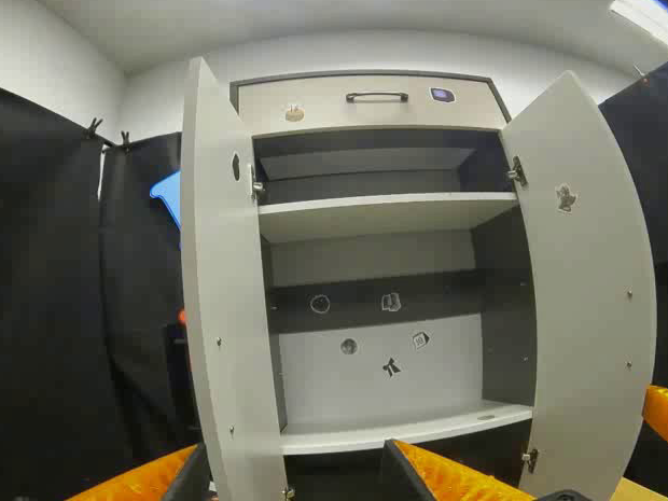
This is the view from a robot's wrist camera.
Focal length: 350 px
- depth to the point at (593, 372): 34.4 centimetres
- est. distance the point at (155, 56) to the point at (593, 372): 226.5 centimetres
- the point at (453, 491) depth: 8.6 centimetres
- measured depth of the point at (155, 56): 146.8 centimetres
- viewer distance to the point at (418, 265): 76.8 centimetres
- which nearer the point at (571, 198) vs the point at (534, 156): The point at (571, 198)
